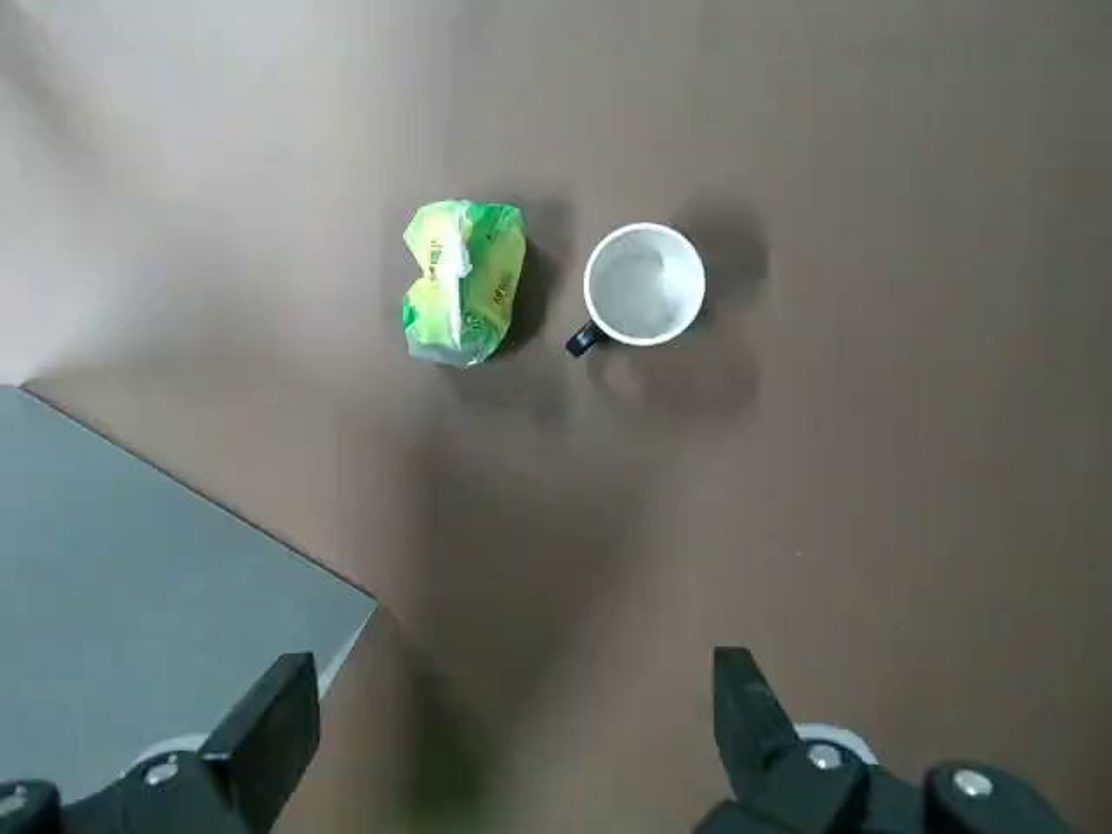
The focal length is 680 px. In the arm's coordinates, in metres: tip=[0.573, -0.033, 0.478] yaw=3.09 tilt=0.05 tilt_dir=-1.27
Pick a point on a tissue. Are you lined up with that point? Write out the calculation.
Tissue: pixel (463, 280)
Where the gripper would land: (560, 445)
Gap right in the image ~ -0.075 m
Gap up in the image ~ 0.141 m
Image right, in the arm's axes = (cos(yaw), sin(yaw)) = (cos(3.09), sin(3.09)) = (-0.999, 0.052)
Image up, in the arm's axes = (-sin(yaw), cos(yaw)) = (-0.052, -0.999)
Move = gap right * image right + gap up * image up = -0.075 * (-0.999, 0.052) + 0.141 * (-0.052, -0.999) = (0.068, -0.145) m
Goal = tip + move = (0.573, -0.033) + (0.068, -0.145) = (0.641, -0.178) m
Distance to move = sqrt(0.068**2 + (-0.145)**2) = 0.160 m
Lined up (within 0.02 m)? 0.160 >= 0.02, so no
